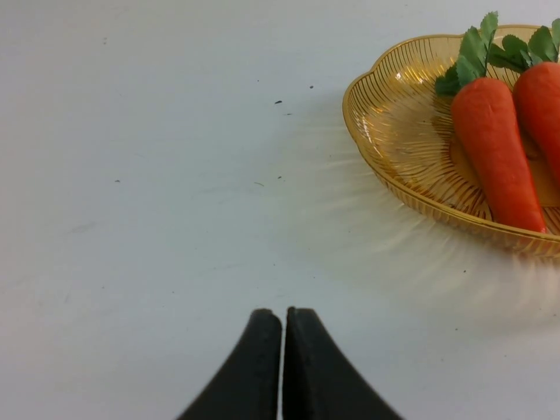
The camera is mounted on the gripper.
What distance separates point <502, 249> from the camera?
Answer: 29.1 cm
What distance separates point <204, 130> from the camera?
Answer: 38.7 cm
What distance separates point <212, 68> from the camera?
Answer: 46.3 cm
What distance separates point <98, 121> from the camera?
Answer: 39.9 cm
